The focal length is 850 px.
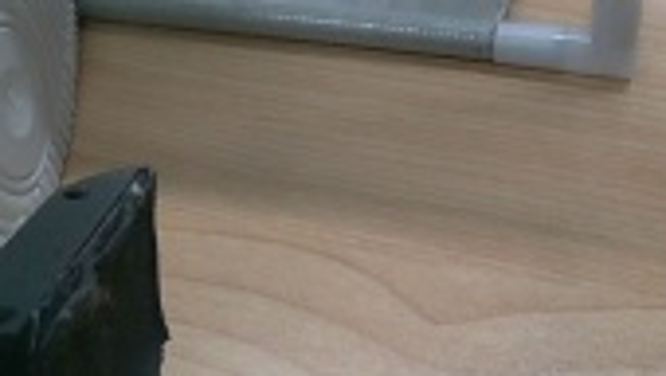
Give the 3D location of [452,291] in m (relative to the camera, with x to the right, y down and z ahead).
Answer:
(0.027, 0.023, 0.191)

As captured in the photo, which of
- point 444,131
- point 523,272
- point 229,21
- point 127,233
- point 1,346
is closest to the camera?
point 1,346

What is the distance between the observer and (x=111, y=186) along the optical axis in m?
0.095

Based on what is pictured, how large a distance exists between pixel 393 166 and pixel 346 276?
0.033 m

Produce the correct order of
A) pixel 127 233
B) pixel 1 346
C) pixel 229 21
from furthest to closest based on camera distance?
pixel 229 21
pixel 127 233
pixel 1 346

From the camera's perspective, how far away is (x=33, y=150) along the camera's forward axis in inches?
8.28

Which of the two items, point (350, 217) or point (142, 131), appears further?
point (142, 131)

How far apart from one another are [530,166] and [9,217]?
125 mm

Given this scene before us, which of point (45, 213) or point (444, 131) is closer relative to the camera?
point (45, 213)

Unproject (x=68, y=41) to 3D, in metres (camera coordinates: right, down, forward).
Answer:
(-0.075, -0.042, 0.242)

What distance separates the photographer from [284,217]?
210mm

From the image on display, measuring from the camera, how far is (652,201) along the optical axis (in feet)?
0.648

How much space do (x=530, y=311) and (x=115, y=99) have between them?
131 millimetres

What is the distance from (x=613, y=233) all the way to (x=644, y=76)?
5.0 centimetres

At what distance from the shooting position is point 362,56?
240mm

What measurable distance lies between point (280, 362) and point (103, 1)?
0.134 m

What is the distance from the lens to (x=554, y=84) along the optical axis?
0.223 metres

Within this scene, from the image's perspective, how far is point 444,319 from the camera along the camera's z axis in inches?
7.39

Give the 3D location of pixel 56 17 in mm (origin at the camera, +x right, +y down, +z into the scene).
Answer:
(-75, -47, 234)

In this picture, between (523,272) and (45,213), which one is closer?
(45,213)

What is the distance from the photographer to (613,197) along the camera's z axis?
0.656 ft

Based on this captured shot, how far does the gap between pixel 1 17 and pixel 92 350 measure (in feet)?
0.473

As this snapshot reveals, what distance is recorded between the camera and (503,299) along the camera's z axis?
18.9 centimetres
